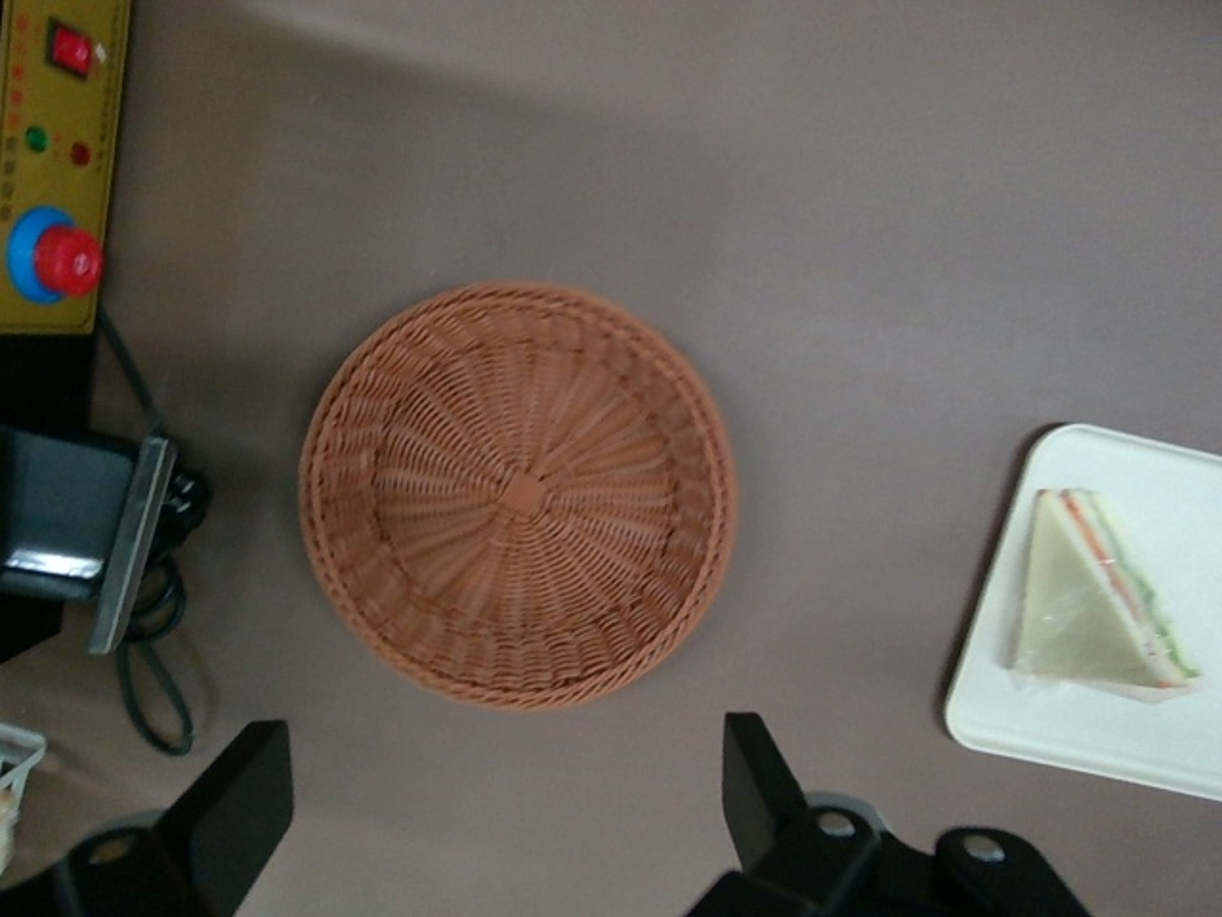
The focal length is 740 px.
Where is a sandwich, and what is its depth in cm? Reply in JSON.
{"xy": [1093, 625], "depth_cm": 55.6}
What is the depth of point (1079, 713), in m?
0.589
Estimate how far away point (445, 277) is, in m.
0.526
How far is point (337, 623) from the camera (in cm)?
57.2
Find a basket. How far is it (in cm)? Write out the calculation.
Pixel: (520, 495)
Edge pixels: (302, 496), (736, 496)
Size in the image = 736 - 302 = 434 px
True size ≈ 29.3 cm
Depth = focal length * true size / size in the image = 740 * 29.3 / 434 = 50.0 cm
